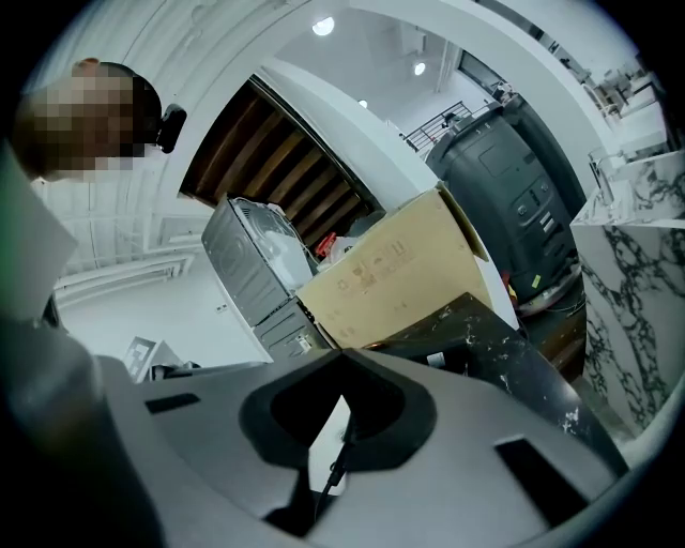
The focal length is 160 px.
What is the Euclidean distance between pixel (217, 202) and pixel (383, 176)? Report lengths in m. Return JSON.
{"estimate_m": 1.836}
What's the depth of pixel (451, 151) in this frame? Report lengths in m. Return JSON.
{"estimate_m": 0.575}
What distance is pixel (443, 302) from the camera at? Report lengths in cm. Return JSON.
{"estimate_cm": 41.3}
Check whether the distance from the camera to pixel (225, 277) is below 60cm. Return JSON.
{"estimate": false}
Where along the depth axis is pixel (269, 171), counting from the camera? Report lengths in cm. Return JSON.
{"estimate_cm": 149.4}
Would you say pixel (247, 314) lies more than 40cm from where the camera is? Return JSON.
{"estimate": true}
